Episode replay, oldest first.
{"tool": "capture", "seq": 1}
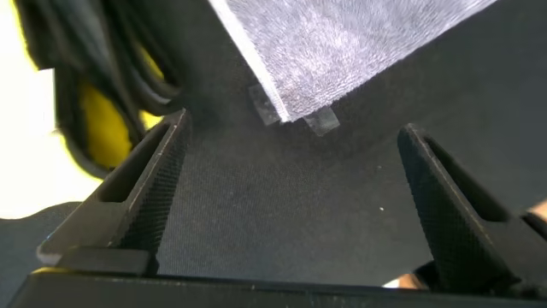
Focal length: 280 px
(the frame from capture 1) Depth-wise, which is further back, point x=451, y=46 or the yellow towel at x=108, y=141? point x=451, y=46
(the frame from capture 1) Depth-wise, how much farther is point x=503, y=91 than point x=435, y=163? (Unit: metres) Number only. 0.094
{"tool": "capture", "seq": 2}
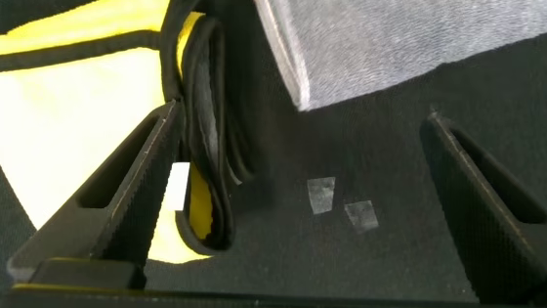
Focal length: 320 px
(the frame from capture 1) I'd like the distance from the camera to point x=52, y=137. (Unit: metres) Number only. 0.117
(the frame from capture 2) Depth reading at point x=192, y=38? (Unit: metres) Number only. 0.167
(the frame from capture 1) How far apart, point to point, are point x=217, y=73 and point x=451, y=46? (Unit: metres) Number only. 0.150
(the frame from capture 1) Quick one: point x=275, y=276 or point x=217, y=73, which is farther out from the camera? point x=275, y=276
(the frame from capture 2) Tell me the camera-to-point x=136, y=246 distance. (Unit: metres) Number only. 0.084
